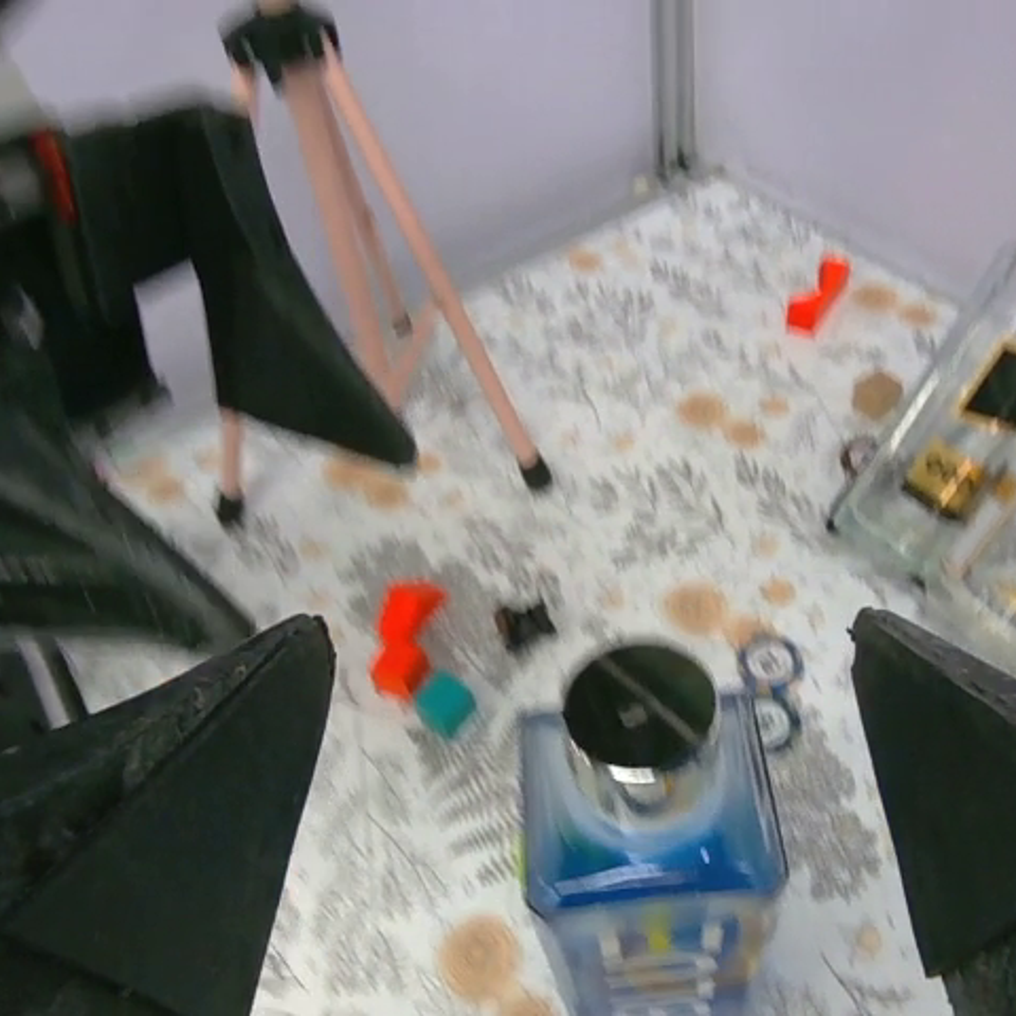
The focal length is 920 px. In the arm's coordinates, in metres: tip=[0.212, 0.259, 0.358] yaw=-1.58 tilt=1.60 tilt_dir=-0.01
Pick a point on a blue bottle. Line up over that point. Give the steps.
Blue bottle: pixel (650, 824)
Spot straight below the gripper: (612, 778)
Gap right in the image: about 0.008 m
Gap up in the image: about -0.001 m
Image right, in the arm's axes = (cos(yaw), sin(yaw)) = (cos(-1.58), sin(-1.58)) = (-0.009, -1.000)
Image up, in the arm's axes = (-sin(yaw), cos(yaw)) = (1.000, -0.009)
Move = gap right * image right + gap up * image up = 0.008 * (-0.009, -1.000) + (-0.001) * (1.000, -0.009) = (-0.001, -0.008) m
Target = tip + move = (0.212, 0.259) + (-0.001, -0.008) = (0.211, 0.251) m
Distance to move = sqrt((-0.001)^2 + (-0.008)^2) = 0.008 m
Lined up already (within 0.02 m)? 0.008 < 0.02, so yes
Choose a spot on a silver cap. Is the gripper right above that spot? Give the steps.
Silver cap: pixel (640, 703)
Spot straight below the gripper: (612, 778)
Gap right in the image: about 0.007 m
Gap up in the image: about 0.015 m
Image right, in the arm's axes = (cos(yaw), sin(yaw)) = (cos(-1.58), sin(-1.58)) = (-0.009, -1.000)
Image up, in the arm's axes = (-sin(yaw), cos(yaw)) = (1.000, -0.009)
Move = gap right * image right + gap up * image up = 0.007 * (-0.009, -1.000) + 0.015 * (1.000, -0.009) = (0.015, -0.007) m
Target = tip + move = (0.212, 0.259) + (0.015, -0.007) = (0.227, 0.252) m
Distance to move = sqrt(0.015^2 + (-0.007)^2) = 0.017 m
Lined up (within 0.02 m)? 0.017 < 0.02, so yes
